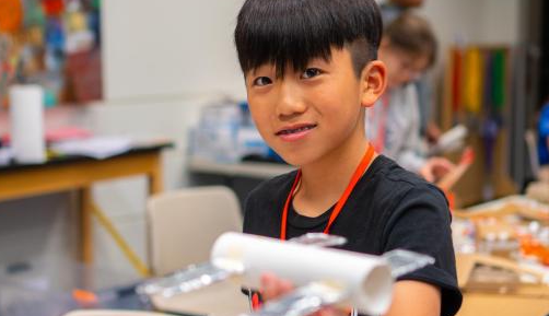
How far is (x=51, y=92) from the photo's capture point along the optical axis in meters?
3.89

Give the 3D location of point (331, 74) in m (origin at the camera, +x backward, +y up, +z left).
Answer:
(-0.97, 0.10, -0.07)

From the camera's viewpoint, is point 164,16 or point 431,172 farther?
point 164,16

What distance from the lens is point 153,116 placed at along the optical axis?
14.7 feet

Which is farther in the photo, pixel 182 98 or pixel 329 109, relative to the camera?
pixel 182 98

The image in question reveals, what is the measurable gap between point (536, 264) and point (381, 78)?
148 cm

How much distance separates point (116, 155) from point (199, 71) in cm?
119

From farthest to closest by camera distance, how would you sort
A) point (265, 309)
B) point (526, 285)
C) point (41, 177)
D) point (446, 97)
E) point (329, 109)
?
point (446, 97)
point (41, 177)
point (526, 285)
point (329, 109)
point (265, 309)

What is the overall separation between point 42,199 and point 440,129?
137 inches

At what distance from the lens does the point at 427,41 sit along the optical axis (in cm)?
276

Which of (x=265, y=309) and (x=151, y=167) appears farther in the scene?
(x=151, y=167)

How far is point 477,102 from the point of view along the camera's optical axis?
647 centimetres

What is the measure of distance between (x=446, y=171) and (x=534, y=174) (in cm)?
257

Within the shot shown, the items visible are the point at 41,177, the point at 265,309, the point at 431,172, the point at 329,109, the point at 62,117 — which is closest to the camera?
the point at 265,309

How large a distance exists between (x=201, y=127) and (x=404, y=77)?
6.40ft

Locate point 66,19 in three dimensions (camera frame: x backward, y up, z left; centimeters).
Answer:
(-391, 66, 98)

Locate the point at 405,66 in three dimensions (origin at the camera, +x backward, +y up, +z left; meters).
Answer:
(-2.79, 0.31, -0.44)

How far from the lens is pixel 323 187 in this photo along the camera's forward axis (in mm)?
1076

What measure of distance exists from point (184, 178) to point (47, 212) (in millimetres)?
867

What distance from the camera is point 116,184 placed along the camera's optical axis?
14.2ft

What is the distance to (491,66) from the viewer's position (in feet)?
21.5

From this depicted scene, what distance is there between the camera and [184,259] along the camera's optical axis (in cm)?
316

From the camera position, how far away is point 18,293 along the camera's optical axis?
3.50 m
